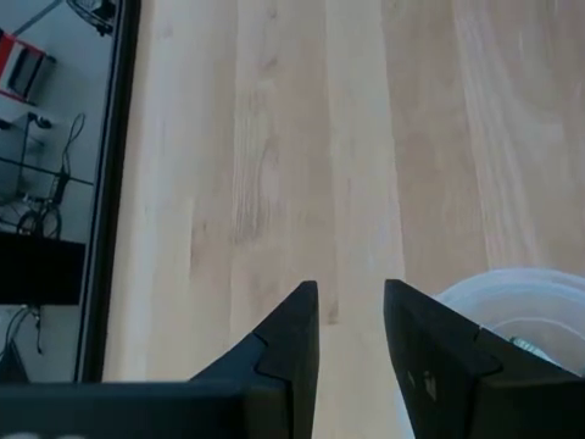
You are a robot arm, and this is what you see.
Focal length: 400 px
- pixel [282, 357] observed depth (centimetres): 6.4
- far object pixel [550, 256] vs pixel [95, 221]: pixel [95, 221]
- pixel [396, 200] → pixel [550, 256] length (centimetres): 9.1
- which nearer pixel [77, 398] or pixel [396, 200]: pixel [77, 398]
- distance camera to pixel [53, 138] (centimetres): 258.1
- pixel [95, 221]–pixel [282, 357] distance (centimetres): 40.7
